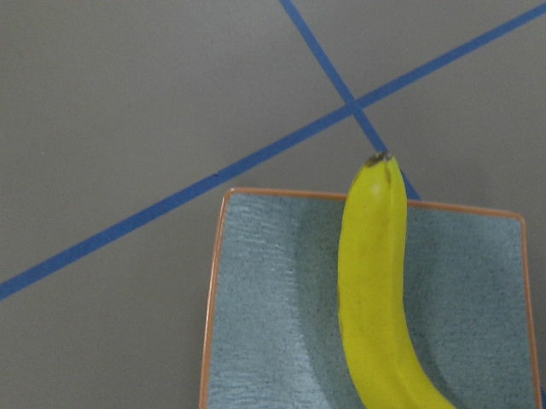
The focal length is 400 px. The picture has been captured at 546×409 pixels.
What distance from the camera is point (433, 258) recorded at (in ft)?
0.858

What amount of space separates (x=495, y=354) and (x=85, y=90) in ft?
1.127

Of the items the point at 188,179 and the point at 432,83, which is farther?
the point at 432,83

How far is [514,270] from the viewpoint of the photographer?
0.263 metres

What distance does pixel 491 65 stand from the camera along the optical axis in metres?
0.378

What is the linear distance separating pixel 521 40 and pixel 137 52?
367mm

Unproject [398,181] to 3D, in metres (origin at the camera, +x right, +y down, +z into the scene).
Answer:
(0.072, -0.014, 0.225)

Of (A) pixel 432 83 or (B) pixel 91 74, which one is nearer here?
(B) pixel 91 74

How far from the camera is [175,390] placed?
26.5cm

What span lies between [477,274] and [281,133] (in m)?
0.177

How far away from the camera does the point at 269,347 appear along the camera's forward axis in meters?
0.227

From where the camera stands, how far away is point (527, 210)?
0.349 m

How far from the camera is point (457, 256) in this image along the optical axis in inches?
10.42

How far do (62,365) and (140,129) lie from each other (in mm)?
173

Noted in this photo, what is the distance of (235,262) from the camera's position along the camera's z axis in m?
0.233

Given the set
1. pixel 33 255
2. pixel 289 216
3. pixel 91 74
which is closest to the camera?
pixel 289 216

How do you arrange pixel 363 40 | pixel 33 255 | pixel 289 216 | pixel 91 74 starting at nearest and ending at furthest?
1. pixel 289 216
2. pixel 33 255
3. pixel 91 74
4. pixel 363 40

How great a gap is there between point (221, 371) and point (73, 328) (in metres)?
0.113

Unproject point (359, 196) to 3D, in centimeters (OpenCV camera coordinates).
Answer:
(5.0, -0.6, 22.7)

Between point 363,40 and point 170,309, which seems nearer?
point 170,309

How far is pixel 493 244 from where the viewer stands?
26.5 cm

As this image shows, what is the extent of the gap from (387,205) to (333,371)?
0.329ft

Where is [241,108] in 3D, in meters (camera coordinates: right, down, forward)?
(-0.025, -0.079, 0.322)
